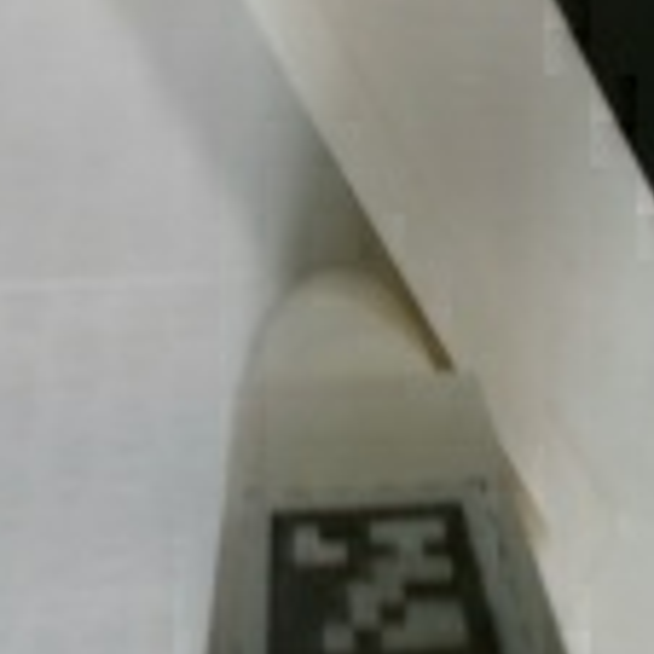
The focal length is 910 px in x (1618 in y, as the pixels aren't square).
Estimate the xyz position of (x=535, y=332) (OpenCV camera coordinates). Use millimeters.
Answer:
(27, 0, 120)

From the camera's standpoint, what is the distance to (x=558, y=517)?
0.407 feet

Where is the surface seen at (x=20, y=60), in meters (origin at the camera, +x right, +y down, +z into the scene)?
(-0.045, -0.022, 0.135)

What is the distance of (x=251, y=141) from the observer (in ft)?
0.46

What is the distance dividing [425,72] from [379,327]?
0.078 ft

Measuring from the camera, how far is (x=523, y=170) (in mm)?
117

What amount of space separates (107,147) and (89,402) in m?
0.02

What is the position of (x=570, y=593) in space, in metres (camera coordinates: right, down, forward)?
(0.034, 0.021, 0.126)

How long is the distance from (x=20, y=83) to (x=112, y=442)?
1.32 inches

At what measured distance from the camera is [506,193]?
11.7 cm

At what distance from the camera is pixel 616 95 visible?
0.14 m

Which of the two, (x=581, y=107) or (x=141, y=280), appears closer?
(x=581, y=107)

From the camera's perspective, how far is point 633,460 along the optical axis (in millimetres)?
124

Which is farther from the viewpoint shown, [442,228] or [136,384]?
[136,384]

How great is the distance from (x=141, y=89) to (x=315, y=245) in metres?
0.03

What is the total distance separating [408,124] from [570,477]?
0.116 ft

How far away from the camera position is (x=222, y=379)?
0.471 ft

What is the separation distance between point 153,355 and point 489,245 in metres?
0.05

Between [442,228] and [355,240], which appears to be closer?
[442,228]

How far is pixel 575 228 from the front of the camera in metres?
0.12

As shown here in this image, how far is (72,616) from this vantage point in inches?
5.78
